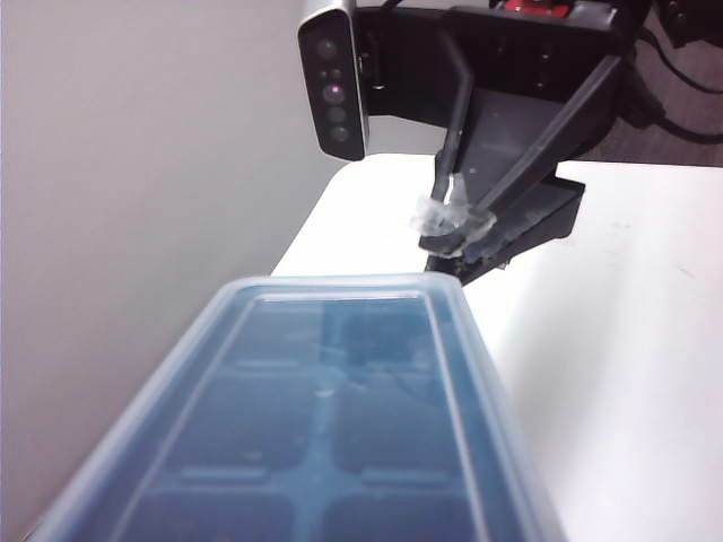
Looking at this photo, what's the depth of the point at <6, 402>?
In this image, the depth of the point at <6, 402> is roughly 59.7 cm.
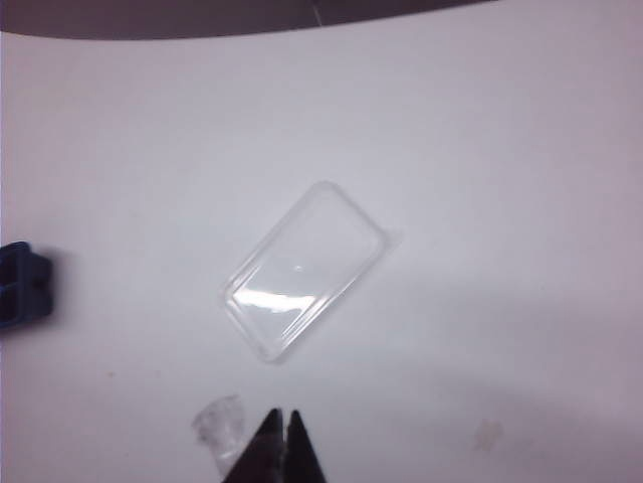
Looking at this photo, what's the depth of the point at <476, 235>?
In this image, the depth of the point at <476, 235> is roughly 25.8 cm.
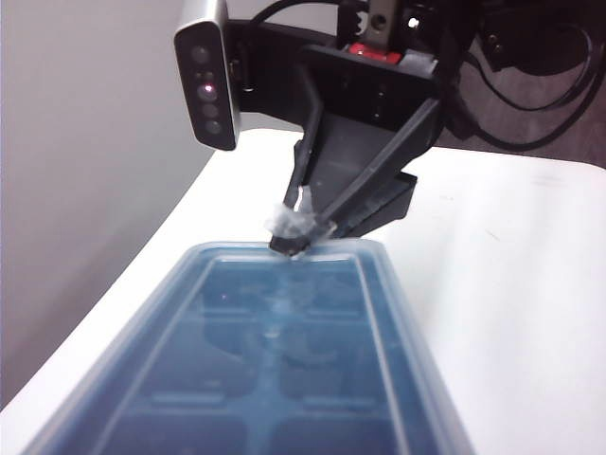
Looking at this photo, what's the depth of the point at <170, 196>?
In this image, the depth of the point at <170, 196> is roughly 91.6 cm.
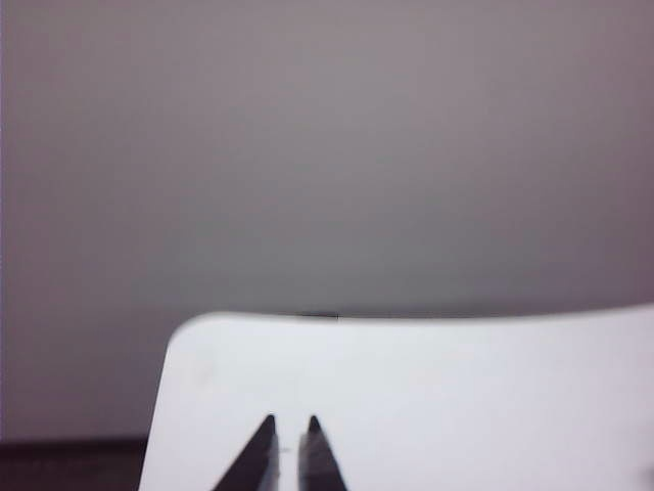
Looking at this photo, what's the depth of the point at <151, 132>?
In this image, the depth of the point at <151, 132> is roughly 69.9 cm.
